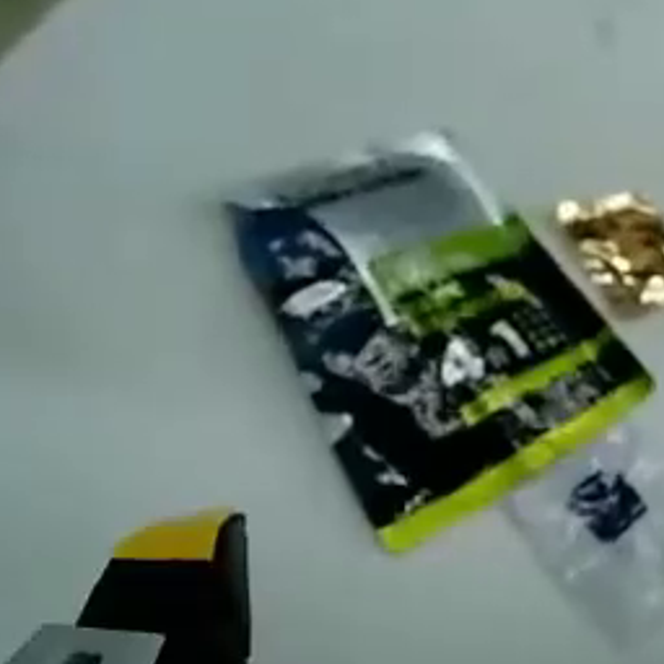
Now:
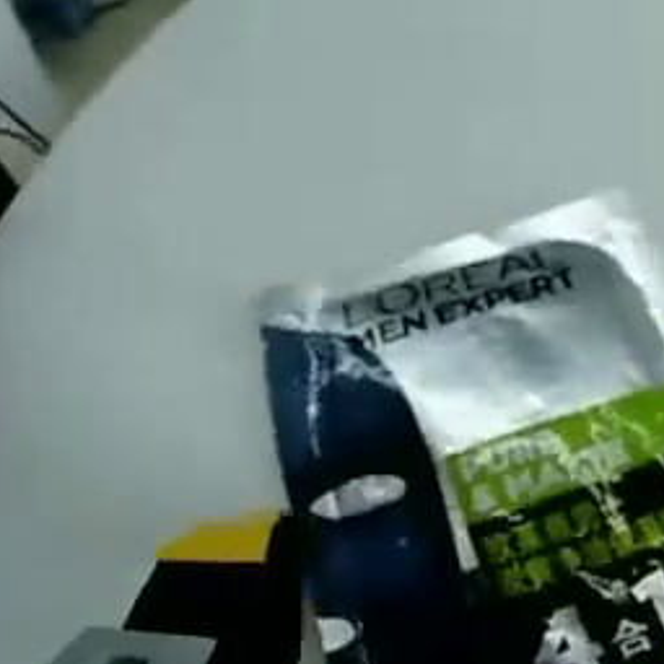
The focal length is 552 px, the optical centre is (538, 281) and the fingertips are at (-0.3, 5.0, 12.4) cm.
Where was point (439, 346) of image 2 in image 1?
[348, 210]
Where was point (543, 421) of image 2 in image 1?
[420, 246]
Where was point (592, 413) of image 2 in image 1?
[449, 241]
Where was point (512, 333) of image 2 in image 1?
[393, 202]
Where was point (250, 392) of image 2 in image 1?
[217, 243]
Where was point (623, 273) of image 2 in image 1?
[456, 172]
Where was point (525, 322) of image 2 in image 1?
[400, 197]
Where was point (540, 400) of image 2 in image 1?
[419, 235]
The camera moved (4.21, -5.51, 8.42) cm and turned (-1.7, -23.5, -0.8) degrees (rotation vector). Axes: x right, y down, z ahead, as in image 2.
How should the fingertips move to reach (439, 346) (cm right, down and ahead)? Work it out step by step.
Match in image 1: (348, 210)
Lens distortion: small
With the camera's turn undone = (348, 210) rotated by (1.7, 23.5, 0.8) degrees = (582, 196)
Disparity in y = 196 - 346 = -150 px
Pixels from centre = 196 - 281 = -85 px
Depth = (focal length * move down - pixels from centre * move ahead) / disparity = (552 * (-5.51) - (-85) * 8.42) / (-150) = (-3041.52 - (-715.7)) / (-150) = -2325.82 / (-150) = 15.5 cm
Right of the camera = (x - centre x) * depth / focal length = (439 - 538) * 15.5 / 552 = -2.8 cm
Down from the camera = (y - centre y) * depth / focal length = (346 - 281) * 15.5 / 552 = 1.8 cm
From the fingertips = (right, down, depth) - fingertips = (-2.8, 1.8, 15.5) - (-0.3, 5.0, 12.4) = (-2.5, -3.2, 3.1) cm
Is that point where the fingertips would close? no
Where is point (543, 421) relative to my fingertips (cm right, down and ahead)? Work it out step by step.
Match in image 1: (420, 246)
Lens distortion: small
With the camera's turn undone = (420, 246) rotated by (1.7, 23.5, 0.8) degrees = (650, 229)
Disparity in y = 229 - 421 = -192 px
Pixels from centre = 229 - 281 = -52 px
Depth = (focal length * move down - pixels from centre * move ahead) / disparity = (552 * (-5.51) - (-52) * 8.42) / (-192) = (-3041.52 - (-437.84)) / (-192) = -2603.68 / (-192) = 13.6 cm
Right of the camera = (x - centre x) * depth / focal length = (543 - 538) * 13.6 / 552 = 0.1 cm
Down from the camera = (y - centre y) * depth / focal length = (421 - 281) * 13.6 / 552 = 3.4 cm
From the fingertips = (right, down, depth) - fingertips = (0.1, 3.4, 13.6) - (-0.3, 5.0, 12.4) = (0.4, -1.6, 1.2) cm
Is that point where the fingertips would close? maybe
